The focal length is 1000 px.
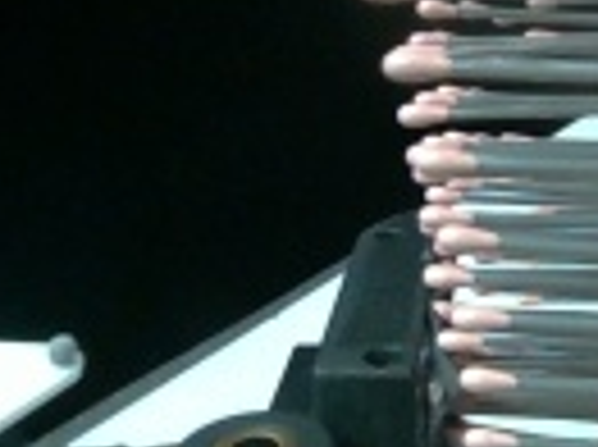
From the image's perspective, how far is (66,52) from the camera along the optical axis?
110.1 cm

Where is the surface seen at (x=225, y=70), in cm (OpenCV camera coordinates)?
(-7.7, -17.5, 117.7)

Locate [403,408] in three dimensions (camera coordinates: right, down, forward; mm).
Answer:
(8, 14, 77)

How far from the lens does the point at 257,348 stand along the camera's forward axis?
20.91 inches

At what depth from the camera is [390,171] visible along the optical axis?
1.313m

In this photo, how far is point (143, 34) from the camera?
44.32 inches

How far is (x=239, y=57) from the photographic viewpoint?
1.178 m

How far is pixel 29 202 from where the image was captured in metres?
1.143

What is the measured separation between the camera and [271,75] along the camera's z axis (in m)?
1.200

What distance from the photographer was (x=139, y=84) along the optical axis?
1.143 meters

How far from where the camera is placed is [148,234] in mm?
1208
